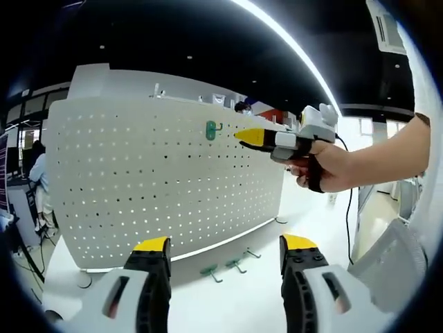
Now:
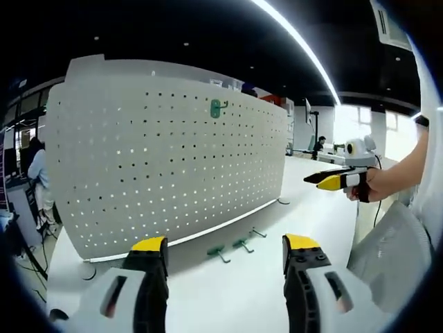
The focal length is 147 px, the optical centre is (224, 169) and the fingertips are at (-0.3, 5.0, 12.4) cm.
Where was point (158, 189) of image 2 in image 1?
[153, 209]
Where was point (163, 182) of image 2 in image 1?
[158, 203]
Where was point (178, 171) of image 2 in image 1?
[173, 192]
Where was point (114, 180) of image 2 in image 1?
[111, 199]
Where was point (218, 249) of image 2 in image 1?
[211, 269]
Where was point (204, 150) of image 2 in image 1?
[199, 172]
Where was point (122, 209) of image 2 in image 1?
[119, 227]
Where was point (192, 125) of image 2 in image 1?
[188, 147]
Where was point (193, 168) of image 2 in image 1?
[188, 190]
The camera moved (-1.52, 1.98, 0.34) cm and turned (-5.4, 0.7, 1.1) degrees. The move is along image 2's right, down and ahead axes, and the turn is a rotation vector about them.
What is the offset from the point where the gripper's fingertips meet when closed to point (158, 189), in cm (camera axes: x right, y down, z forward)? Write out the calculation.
Same point in image 1: (153, 209)
Lens distortion: too large to triangulate
Depth by eye ≈ 26.8 cm
Right of the camera ≈ -13.0 cm
Down from the camera ≈ 3.8 cm
From the fingertips = (right, down, depth) - fingertips = (-13.0, 3.8, 26.8) - (-0.3, 5.0, 12.4) = (-12.7, -1.2, 14.4) cm
Between the fingers? no
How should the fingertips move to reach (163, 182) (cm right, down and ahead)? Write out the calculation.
Same point in image 1: (158, 203)
Lens distortion: small
Corrected for the turn = (158, 203) rotated by (5.4, -0.7, -1.1) degrees = (158, 190)
Shift in y = 190 - 182 = 8 px, too small to triangulate
Depth by eye ≈ 27.4 cm
Right of the camera ≈ -12.0 cm
Down from the camera ≈ 2.6 cm
From the fingertips = (right, down, depth) - fingertips = (-12.0, 2.6, 27.4) - (-0.3, 5.0, 12.4) = (-11.7, -2.4, 15.0) cm
Between the fingers? no
